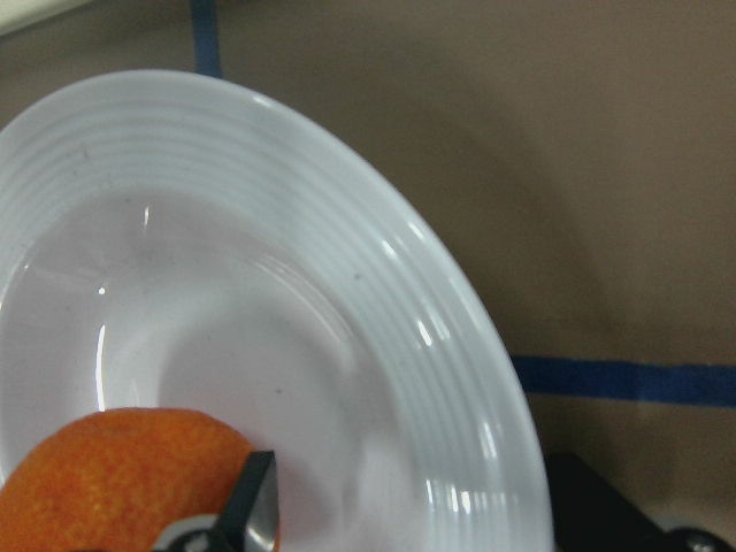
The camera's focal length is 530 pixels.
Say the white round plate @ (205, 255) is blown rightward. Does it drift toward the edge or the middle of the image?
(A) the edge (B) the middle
B
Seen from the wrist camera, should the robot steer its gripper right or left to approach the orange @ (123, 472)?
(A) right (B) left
B
